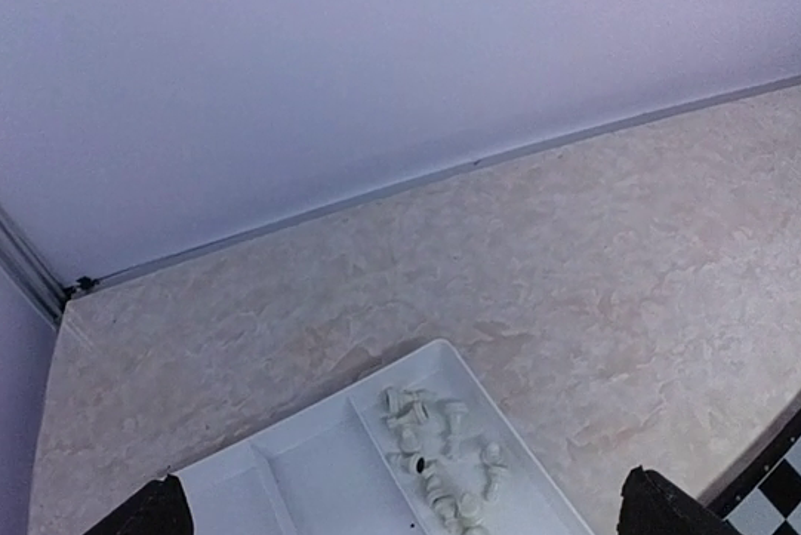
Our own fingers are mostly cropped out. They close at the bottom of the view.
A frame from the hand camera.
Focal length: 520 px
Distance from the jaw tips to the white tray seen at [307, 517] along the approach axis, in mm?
around 153 millimeters

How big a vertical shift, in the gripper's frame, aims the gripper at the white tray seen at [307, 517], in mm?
223 millimeters down

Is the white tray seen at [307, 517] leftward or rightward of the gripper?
left

